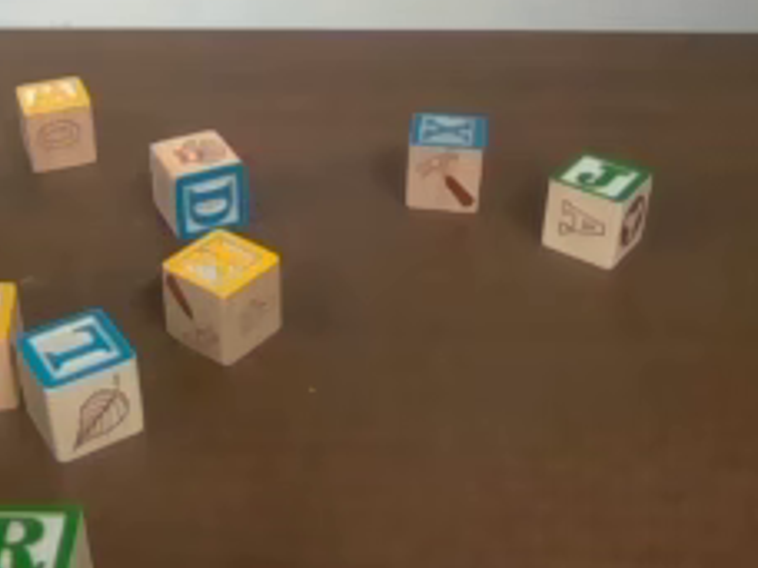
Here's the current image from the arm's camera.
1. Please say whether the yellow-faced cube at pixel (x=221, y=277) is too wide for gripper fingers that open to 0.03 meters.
yep
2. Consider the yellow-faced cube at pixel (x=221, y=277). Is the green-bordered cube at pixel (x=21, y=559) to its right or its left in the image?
left
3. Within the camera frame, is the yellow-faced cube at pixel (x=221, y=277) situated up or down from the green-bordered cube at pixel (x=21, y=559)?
up
